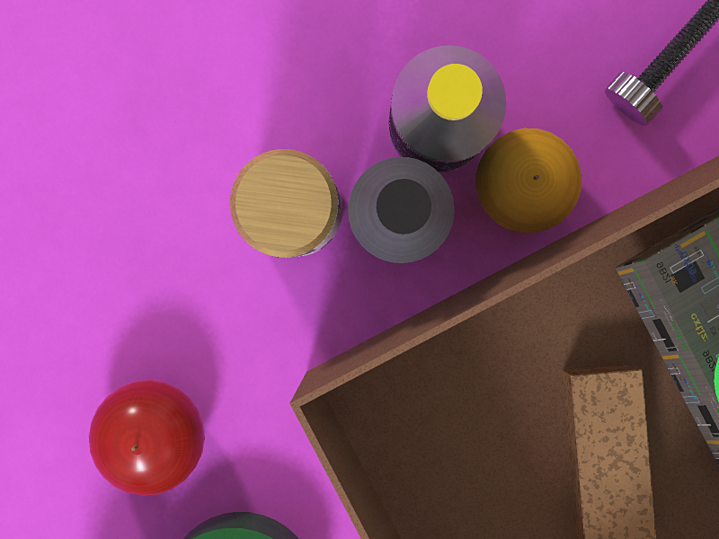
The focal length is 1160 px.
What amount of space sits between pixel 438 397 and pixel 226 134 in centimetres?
24.0

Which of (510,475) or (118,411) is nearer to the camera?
(118,411)

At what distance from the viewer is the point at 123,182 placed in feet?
2.694

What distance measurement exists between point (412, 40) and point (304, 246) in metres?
0.202

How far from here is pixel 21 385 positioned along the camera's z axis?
0.824m

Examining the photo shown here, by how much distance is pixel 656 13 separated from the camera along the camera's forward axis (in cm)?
81.5

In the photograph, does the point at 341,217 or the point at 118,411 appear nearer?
the point at 118,411

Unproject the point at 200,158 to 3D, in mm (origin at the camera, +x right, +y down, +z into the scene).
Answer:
(-113, -79, 820)

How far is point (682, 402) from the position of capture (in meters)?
0.817

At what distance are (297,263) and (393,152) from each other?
104mm

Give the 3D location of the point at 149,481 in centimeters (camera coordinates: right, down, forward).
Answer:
(-13.8, 13.9, 76.0)

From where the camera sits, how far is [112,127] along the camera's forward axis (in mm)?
820

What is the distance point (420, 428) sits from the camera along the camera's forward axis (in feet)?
2.687

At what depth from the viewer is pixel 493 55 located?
2.680 feet

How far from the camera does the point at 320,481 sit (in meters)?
0.823

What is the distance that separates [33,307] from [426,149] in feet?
1.043

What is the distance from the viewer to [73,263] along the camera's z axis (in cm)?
82.2

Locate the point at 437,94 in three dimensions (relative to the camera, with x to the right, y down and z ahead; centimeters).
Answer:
(4.3, -9.7, 64.3)

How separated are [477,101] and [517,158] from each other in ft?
0.395

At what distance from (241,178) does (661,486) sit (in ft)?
1.223

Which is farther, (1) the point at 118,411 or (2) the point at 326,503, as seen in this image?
(2) the point at 326,503
